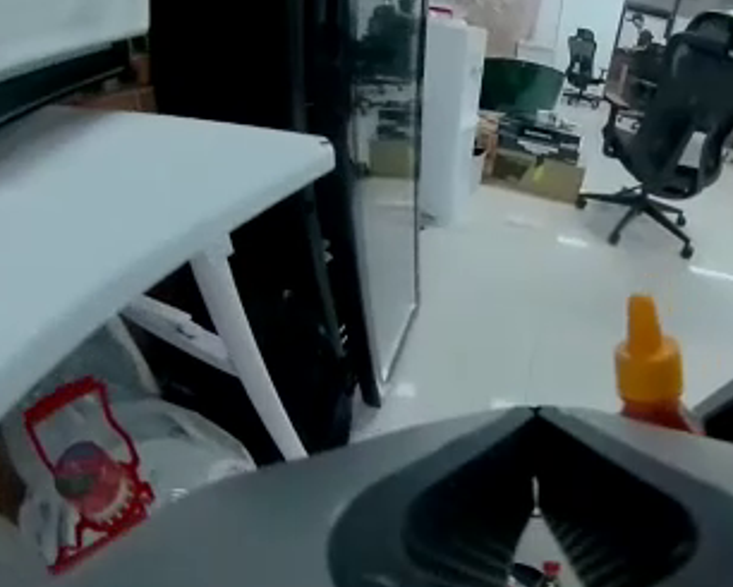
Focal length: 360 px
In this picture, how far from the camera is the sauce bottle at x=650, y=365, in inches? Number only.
4.5
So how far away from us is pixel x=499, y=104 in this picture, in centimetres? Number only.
221.8
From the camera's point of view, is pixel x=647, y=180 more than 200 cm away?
No.
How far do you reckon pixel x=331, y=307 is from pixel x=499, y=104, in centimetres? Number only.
222.0
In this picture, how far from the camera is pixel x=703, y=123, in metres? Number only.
0.824
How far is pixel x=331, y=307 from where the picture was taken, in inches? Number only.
29.2
